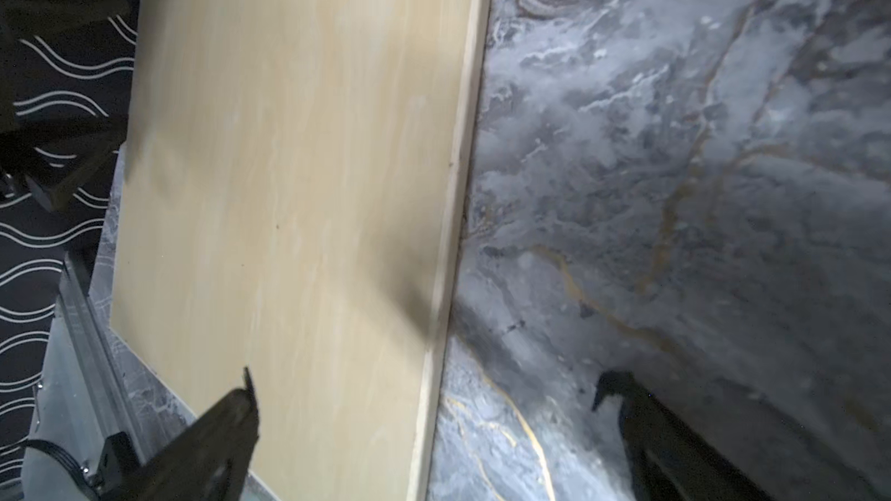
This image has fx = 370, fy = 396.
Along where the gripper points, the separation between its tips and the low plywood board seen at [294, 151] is 0.101 metres.
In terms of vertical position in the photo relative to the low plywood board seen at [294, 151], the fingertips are further down.
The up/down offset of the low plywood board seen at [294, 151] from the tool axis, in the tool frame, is 0.029 metres up.
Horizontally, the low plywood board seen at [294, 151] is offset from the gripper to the left.
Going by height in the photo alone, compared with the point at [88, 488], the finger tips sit higher.
